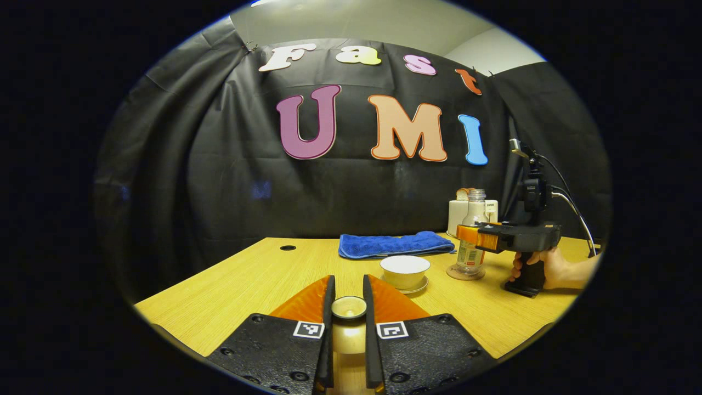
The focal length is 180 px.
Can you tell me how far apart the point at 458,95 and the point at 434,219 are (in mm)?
761

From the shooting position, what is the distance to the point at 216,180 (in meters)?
0.527

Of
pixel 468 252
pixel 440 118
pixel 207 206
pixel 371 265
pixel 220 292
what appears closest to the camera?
pixel 220 292

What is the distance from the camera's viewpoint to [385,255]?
1.447ft

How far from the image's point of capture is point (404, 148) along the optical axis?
61.7 centimetres

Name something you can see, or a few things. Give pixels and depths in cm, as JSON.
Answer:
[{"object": "blue towel", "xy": [395, 243], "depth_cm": 45.6}, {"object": "teacup lid", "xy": [349, 309], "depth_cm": 9.0}]

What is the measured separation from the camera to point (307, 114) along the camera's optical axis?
1.886 feet

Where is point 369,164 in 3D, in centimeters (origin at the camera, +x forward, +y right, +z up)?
(62.8, 7.2, 15.6)

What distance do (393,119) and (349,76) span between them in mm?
317

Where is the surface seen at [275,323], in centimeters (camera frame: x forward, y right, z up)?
(6.0, -3.7, -6.9)

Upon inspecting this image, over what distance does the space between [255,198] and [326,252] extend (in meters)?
0.376

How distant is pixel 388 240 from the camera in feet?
1.706

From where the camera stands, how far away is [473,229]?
236mm

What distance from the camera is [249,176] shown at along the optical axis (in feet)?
1.991

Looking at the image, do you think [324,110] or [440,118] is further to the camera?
[440,118]

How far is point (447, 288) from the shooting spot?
0.246m

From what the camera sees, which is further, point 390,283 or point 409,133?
point 409,133

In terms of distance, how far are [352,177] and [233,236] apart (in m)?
0.538
